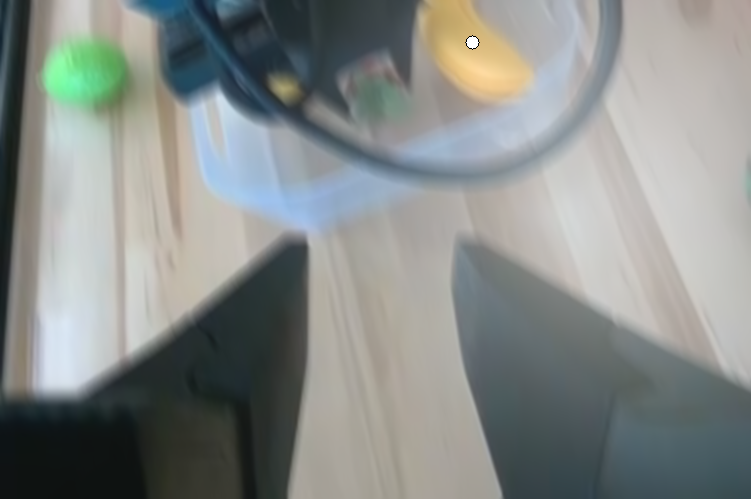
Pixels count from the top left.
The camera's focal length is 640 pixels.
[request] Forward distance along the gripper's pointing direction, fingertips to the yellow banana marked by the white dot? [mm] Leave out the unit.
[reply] 251
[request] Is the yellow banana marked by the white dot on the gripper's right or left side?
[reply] right
